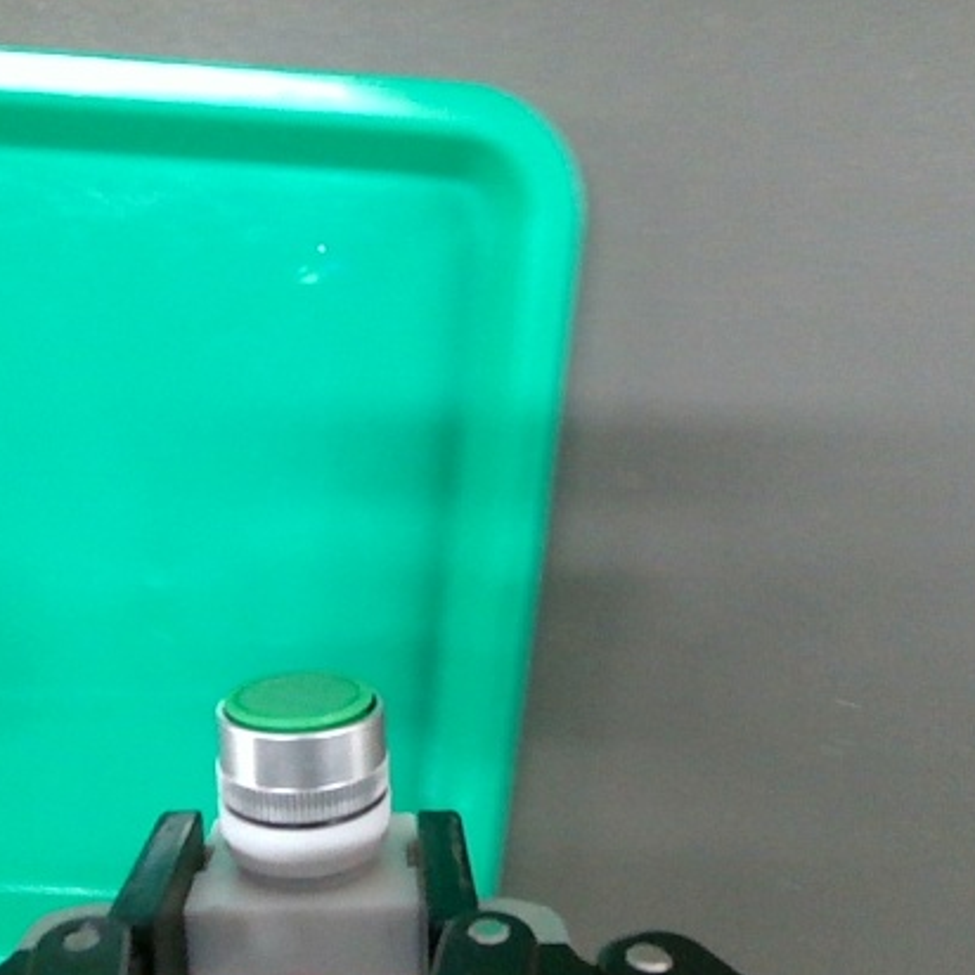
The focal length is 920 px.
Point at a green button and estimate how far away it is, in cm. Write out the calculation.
Position in the image: (296, 701)
Edges: (223, 702), (372, 702)
Span in the image = 372 − 223 = 149 px
Actual span ≈ 2.4 cm
Distance = focal length × actual span ÷ span in the image = 920 × 2.4 ÷ 149 = 14.8 cm
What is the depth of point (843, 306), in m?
0.306
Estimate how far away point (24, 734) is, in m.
0.353
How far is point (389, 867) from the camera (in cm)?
14.3
